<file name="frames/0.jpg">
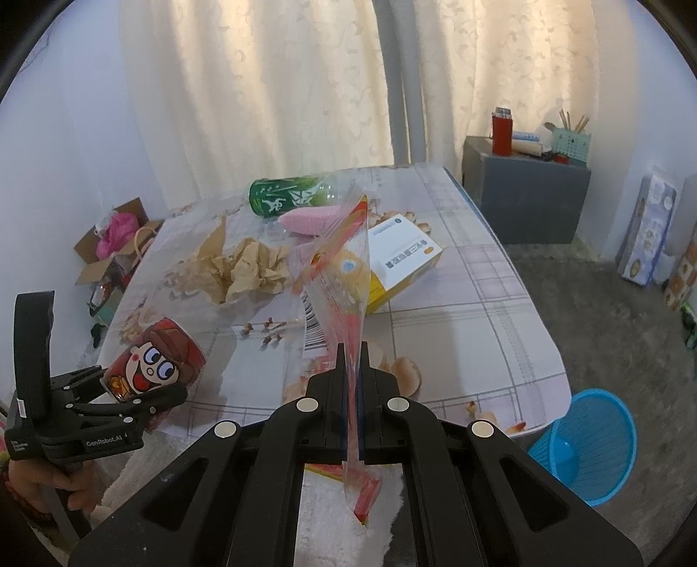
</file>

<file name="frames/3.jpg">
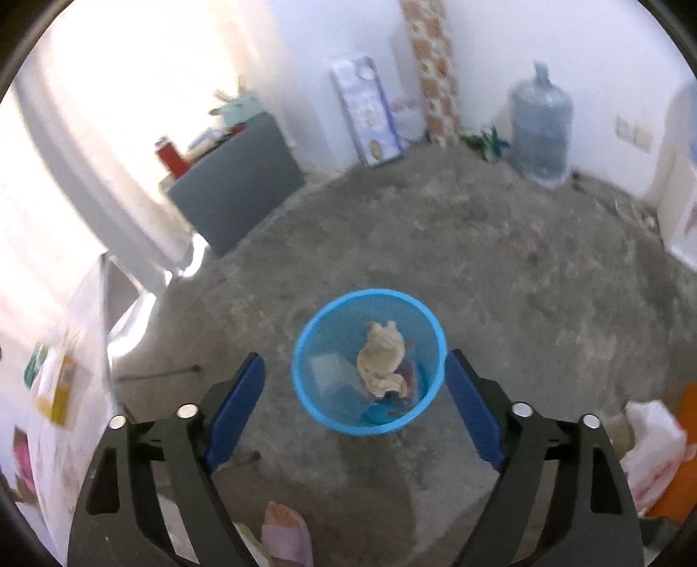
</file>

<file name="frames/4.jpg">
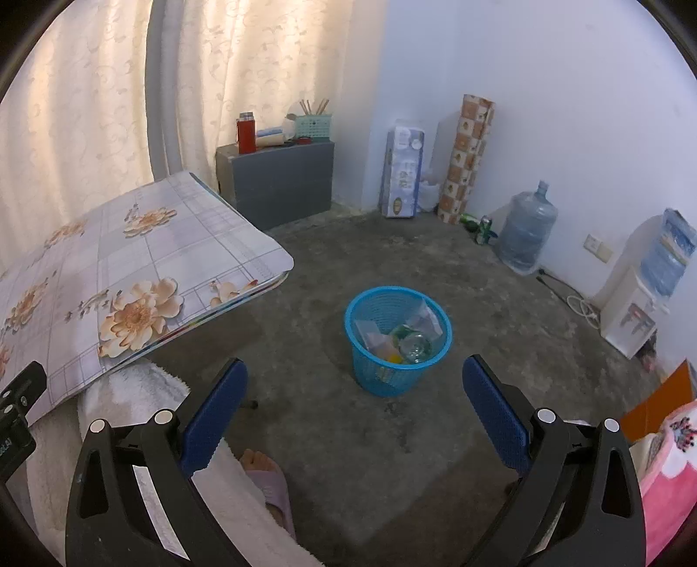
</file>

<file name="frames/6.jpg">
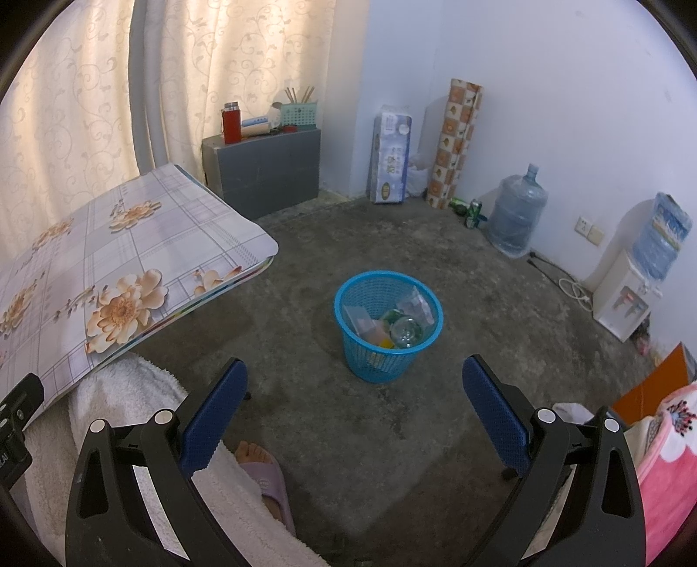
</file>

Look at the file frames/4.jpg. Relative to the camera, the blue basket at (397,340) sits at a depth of 71.2 cm.
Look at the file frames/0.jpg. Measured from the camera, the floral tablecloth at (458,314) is 25.6 cm away.
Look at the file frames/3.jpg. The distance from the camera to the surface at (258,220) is 111.9 cm.
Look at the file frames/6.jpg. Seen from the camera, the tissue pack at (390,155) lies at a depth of 128.0 cm.
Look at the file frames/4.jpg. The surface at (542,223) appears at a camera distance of 102.3 cm.
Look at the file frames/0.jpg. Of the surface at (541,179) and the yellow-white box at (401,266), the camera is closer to the yellow-white box at (401,266).
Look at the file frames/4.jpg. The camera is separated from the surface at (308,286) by 100.4 cm.
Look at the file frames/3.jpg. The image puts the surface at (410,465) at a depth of 46.8 cm.
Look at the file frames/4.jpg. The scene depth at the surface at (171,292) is 27.9 cm.
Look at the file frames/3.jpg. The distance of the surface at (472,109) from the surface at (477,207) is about 53.0 cm.
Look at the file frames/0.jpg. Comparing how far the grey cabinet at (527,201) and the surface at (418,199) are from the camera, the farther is the grey cabinet at (527,201).
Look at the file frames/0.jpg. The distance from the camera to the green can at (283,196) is 41.0 cm.
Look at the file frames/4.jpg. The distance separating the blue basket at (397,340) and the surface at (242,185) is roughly 93.0 cm.
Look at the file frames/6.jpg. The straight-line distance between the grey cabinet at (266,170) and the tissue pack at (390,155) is 63.2 cm.
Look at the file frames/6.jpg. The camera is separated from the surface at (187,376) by 64.3 cm.
